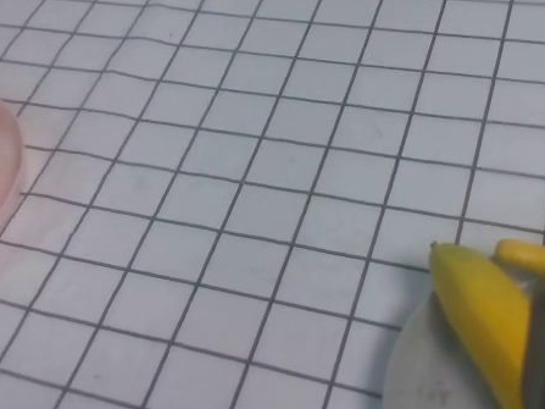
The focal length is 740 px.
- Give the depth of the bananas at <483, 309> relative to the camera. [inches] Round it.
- roughly 14 inches
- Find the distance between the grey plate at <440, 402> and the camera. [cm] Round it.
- roughly 37 centimetres
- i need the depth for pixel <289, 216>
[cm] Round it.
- roughly 46 centimetres
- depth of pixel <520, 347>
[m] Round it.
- roughly 0.34 metres
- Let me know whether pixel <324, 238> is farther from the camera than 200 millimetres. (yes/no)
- yes
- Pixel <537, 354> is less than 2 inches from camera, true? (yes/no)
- no
